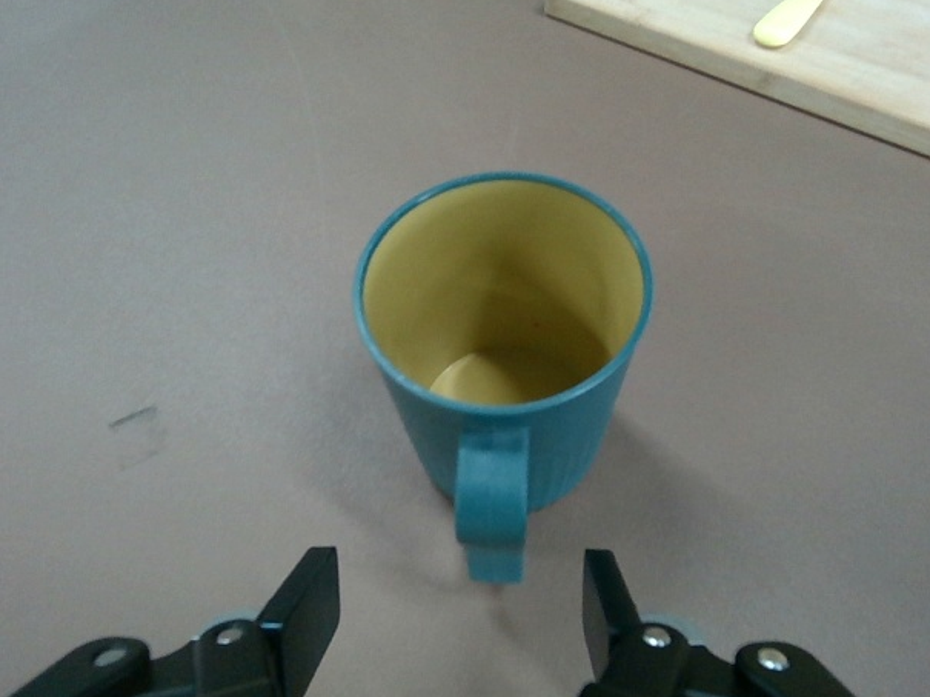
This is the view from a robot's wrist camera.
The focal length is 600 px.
Prompt: How far away from the viewer does the cup located at (x=503, y=291) sit?
A: 22.2 cm B: 36.4 cm
Response: A

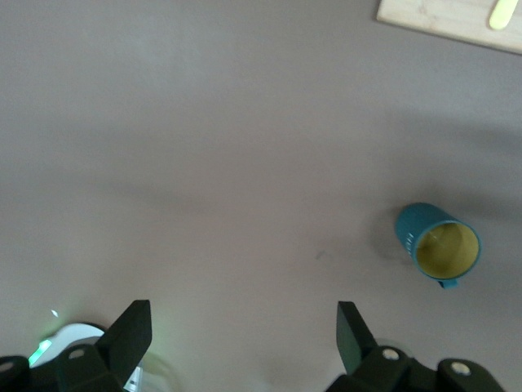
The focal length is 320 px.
Prompt: How far away from the viewer does the cup located at (x=443, y=245) sit?
A: 45.5 cm B: 87.3 cm
Response: A

